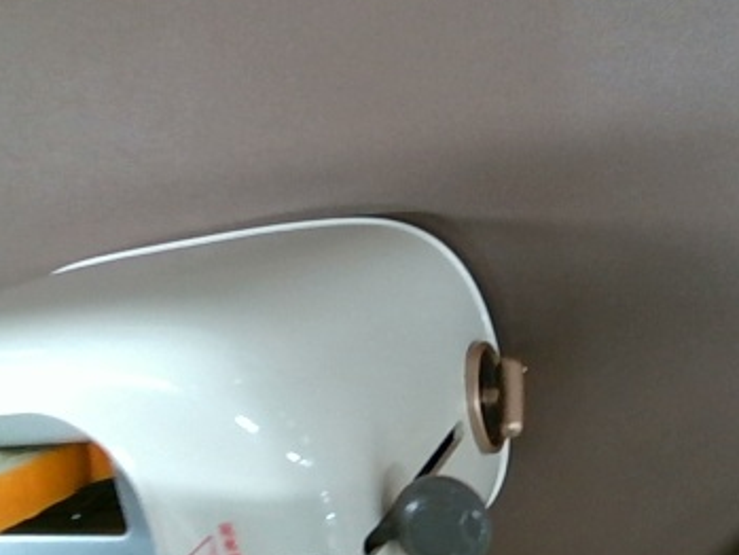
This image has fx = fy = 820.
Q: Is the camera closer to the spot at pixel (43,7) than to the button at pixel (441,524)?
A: No.
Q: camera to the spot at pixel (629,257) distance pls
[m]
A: 0.299 m.
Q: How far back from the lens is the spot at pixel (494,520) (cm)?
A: 34.0 cm.
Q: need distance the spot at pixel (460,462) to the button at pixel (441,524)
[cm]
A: 6.7 cm.
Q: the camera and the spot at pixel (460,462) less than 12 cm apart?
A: No.
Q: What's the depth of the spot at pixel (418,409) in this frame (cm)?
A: 23.1 cm.
